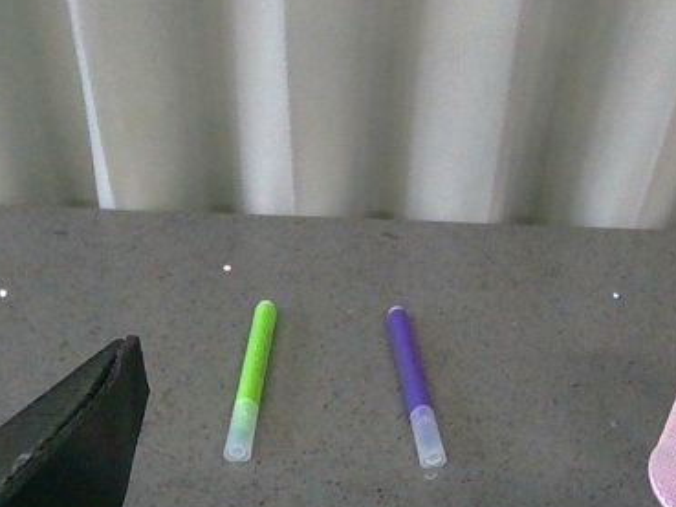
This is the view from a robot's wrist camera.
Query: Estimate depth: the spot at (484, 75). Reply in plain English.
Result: Depth: 57.2 cm.
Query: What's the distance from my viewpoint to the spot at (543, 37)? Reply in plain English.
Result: I'd say 57.7 cm.
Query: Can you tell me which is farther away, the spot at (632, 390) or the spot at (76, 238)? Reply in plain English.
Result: The spot at (76, 238), I'd say.
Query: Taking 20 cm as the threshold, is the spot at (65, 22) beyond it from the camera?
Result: yes
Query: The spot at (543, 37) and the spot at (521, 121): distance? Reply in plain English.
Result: Close to 7.3 cm.
